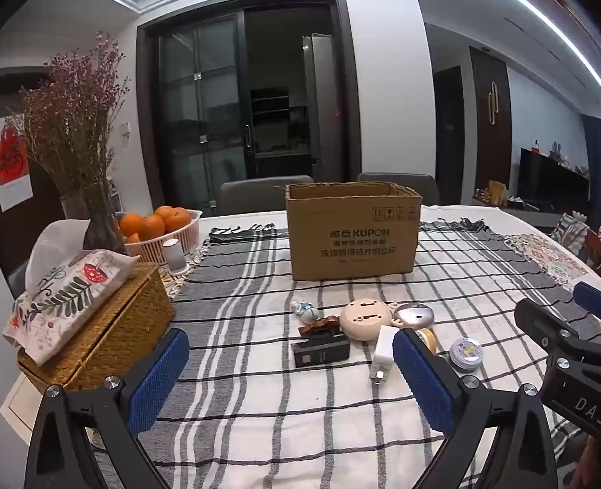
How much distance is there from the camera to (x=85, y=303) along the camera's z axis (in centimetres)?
20.4

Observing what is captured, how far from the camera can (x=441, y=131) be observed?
288.5 cm

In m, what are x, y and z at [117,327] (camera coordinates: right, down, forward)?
(-0.217, 0.095, 0.221)

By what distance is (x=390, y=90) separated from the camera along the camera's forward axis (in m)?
1.375

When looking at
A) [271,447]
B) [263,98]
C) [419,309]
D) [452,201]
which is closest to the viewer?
[271,447]

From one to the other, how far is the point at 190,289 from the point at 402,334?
1.405 feet

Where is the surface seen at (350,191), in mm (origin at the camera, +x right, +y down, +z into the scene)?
(107, -114, 517)

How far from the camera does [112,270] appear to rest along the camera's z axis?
0.263m

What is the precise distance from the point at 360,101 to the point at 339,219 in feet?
4.634

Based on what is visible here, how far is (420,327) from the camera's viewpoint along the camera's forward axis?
0.291m

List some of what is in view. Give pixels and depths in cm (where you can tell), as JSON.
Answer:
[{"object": "tissue box", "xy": [65, 300]}, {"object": "clothed bench", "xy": [253, 389], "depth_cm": 24.3}]

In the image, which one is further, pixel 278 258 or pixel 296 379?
pixel 278 258

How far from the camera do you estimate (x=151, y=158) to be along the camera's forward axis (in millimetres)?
1528

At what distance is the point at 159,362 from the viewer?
0.073 metres

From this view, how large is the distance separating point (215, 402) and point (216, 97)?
5.924ft

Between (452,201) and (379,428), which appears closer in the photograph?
(379,428)

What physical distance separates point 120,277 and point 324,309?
310 millimetres

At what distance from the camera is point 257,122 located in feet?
9.240
